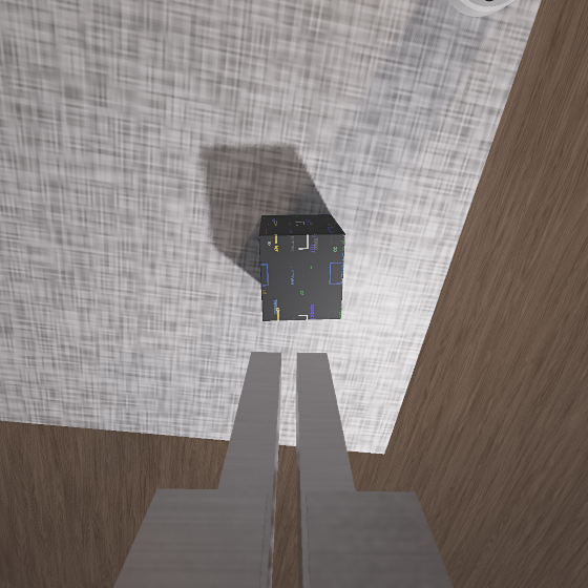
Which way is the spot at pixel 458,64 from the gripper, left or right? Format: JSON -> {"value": "right"}
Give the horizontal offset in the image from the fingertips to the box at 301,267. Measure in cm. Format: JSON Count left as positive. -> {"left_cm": -1.1}
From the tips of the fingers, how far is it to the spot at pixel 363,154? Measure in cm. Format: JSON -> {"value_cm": 36.1}
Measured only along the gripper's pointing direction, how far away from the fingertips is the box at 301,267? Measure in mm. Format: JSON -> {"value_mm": 246}
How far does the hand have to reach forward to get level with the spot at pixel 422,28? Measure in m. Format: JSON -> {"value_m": 0.326}
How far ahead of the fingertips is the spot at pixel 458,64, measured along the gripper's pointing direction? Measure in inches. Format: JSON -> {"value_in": 13.0}
